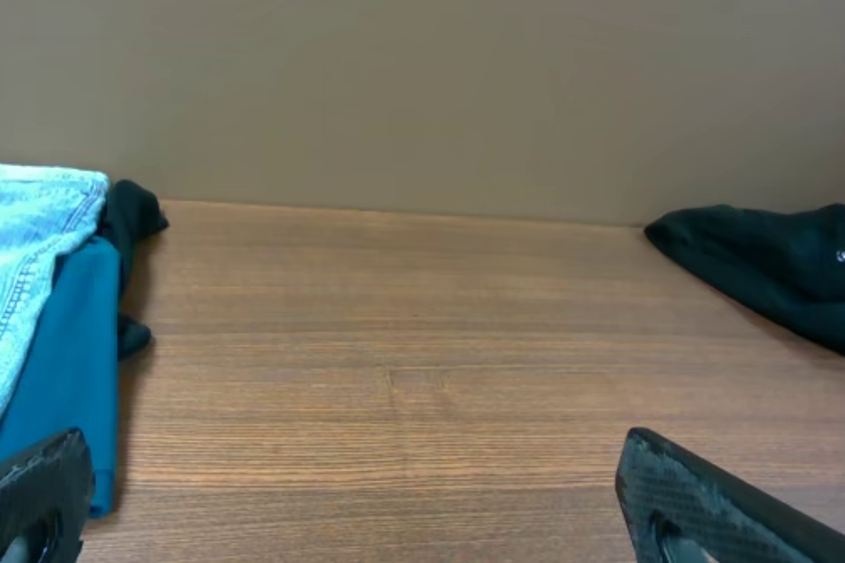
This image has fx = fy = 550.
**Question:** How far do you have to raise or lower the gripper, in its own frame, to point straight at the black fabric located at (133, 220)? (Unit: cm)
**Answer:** down 10.7

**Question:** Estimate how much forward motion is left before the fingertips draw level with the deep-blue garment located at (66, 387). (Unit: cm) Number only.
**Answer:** 17.3

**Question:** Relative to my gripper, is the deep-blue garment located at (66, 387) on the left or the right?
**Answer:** left

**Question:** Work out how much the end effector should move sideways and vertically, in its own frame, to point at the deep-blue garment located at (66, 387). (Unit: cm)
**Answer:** left 16.6; down 12.6

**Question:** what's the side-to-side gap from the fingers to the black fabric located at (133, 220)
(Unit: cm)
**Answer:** left 20.3

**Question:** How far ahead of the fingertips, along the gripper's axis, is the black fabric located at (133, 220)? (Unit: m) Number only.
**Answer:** 0.381

